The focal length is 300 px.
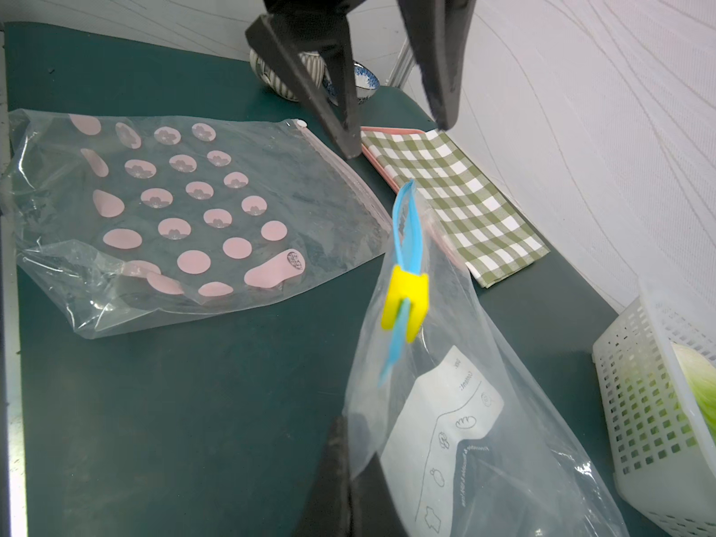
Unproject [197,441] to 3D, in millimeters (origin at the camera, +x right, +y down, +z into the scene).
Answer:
(-105, 105, 193)

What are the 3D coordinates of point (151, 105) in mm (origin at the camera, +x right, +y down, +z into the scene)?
(-259, -190, 359)

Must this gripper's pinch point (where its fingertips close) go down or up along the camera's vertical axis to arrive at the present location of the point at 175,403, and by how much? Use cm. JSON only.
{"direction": "down", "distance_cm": 3.6}

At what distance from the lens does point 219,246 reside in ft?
0.92

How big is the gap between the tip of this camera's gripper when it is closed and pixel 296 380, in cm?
16.0

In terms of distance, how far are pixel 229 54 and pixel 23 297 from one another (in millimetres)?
502

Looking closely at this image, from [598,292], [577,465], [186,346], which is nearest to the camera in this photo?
[186,346]

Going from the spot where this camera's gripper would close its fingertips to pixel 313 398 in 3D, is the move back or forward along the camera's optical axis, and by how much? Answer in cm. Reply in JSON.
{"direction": "forward", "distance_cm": 14.7}

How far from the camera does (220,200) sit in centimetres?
31.6

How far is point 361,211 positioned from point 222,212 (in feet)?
0.61

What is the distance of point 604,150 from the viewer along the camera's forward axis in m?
0.54

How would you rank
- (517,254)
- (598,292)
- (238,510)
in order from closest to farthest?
(238,510) < (517,254) < (598,292)

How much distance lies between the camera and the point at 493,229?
54.3 cm

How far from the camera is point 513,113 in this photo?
2.053ft

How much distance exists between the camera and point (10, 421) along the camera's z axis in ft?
0.52

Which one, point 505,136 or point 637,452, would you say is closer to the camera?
point 637,452

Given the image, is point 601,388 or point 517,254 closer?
point 601,388

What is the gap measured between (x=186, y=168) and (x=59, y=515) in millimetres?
282

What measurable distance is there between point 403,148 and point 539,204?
294 mm

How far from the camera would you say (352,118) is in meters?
0.18

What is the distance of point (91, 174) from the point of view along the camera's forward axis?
0.863 ft

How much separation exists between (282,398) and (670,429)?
1.186 ft

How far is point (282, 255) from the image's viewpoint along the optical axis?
311 mm

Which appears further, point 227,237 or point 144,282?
point 227,237

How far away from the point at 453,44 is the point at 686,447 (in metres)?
0.37

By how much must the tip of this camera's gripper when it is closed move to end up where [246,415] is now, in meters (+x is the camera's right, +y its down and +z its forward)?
(-0.076, 0.050, 0.118)

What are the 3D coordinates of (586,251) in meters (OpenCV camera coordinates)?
(0.420, -0.029, 0.582)
